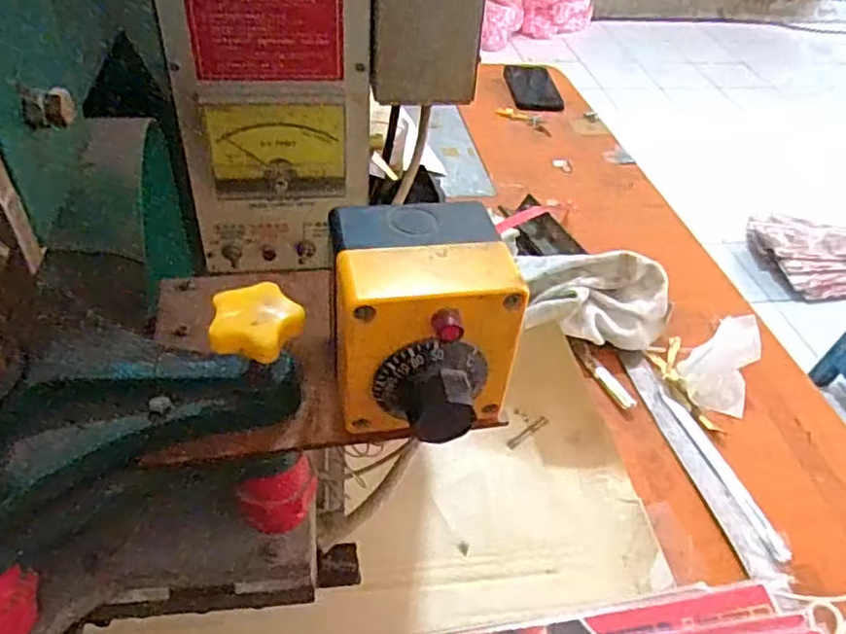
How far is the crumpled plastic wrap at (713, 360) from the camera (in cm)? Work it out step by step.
Opposite edges: (729, 316), (729, 416)
Real size ≈ 8.9 cm
Size in the image = 416 - 316 = 100 px
Focal length ≈ 650 px
Depth = focal length * real size / size in the image = 650 * 8.9 / 100 = 57.9 cm
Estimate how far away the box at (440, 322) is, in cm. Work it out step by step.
Opposite edges: (428, 203), (428, 442)
Real size ≈ 10.1 cm
Size in the image = 442 - 203 = 239 px
Depth = focal length * real size / size in the image = 650 * 10.1 / 239 = 27.5 cm
